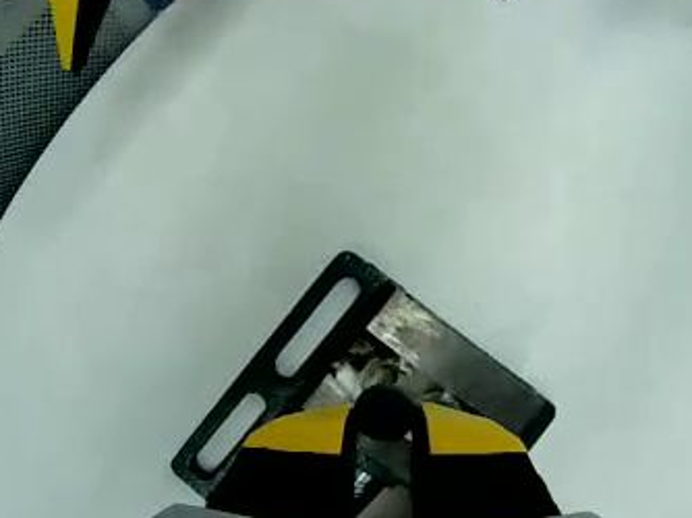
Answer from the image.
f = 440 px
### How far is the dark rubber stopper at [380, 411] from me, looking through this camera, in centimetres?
11.9 cm

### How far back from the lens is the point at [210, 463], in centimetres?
20.4 cm

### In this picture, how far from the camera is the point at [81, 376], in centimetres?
21.1 cm

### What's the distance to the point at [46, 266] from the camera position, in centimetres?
21.7 cm

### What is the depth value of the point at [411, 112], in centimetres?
21.5 cm

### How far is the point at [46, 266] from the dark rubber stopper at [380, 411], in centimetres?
21.3 cm

